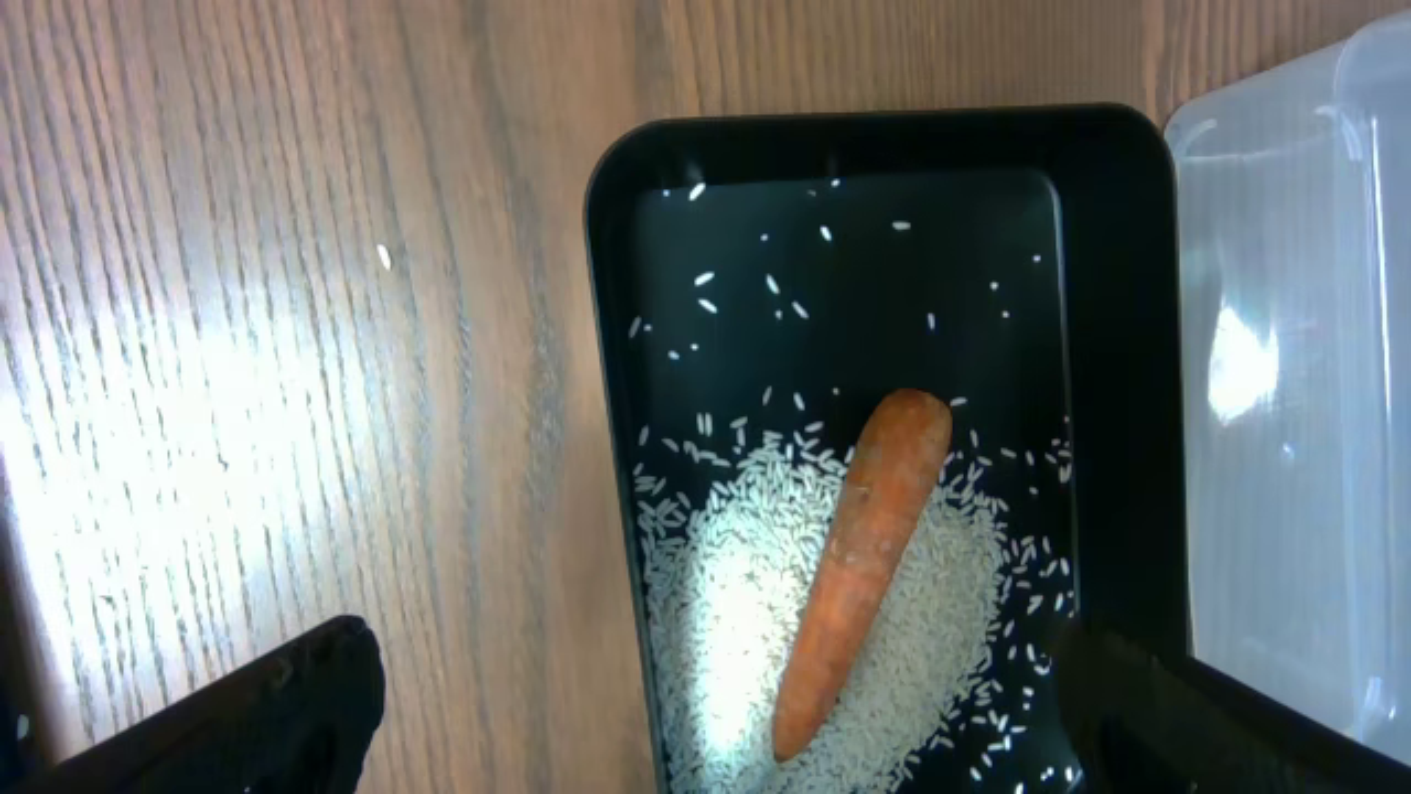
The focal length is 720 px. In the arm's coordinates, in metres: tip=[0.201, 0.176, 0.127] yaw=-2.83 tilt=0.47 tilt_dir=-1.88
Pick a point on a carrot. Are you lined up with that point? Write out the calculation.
Carrot: at (905, 442)
Going straight down, the gripper lands at: (585, 470)
Gap right in the picture ≈ 0.095 m
Gap up in the picture ≈ 0.010 m
Picture right, in the arm's axes = (cos(yaw), sin(yaw)) = (cos(-2.83), sin(-2.83)) = (-0.952, -0.307)
Picture up, in the arm's axes = (-sin(yaw), cos(yaw)) = (0.307, -0.952)
Move = gap right × picture right + gap up × picture up = 0.095 × (-0.952, -0.307) + 0.010 × (0.307, -0.952) = (-0.087, -0.039) m
Target = tip + move = (0.201, 0.176) + (-0.087, -0.039) = (0.114, 0.137) m
Distance to move = √((-0.087)² + (-0.039)²) = 0.095 m
Lined up (within 0.02 m)? 0.095 ≥ 0.02, so no
